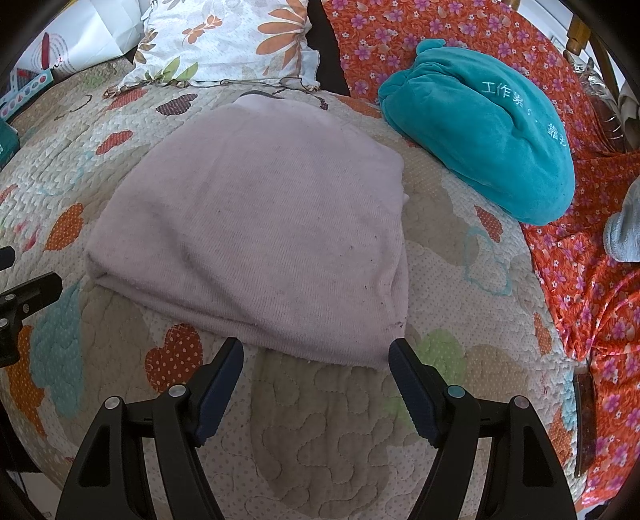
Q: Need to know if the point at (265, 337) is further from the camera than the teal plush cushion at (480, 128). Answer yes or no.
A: No.
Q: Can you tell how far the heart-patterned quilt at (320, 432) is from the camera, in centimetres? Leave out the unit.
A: 11.7
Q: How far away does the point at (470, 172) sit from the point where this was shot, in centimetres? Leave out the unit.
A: 27.2
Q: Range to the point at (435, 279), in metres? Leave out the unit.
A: 0.200
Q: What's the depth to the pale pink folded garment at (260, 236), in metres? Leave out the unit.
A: 0.134
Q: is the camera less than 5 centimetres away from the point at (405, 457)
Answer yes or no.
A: No.
